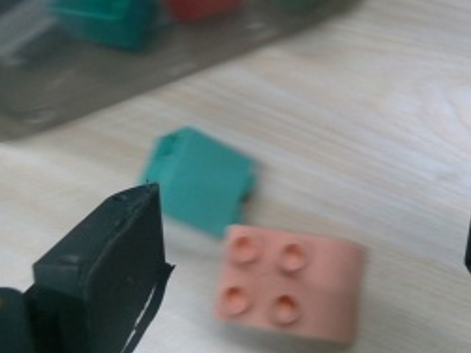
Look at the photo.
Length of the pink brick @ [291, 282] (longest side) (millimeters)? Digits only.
49
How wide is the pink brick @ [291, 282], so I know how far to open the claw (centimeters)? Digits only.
3.1
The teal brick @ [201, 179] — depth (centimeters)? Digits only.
14.0
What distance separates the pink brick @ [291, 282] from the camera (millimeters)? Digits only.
130
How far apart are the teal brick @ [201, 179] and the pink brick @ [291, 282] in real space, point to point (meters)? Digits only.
0.046
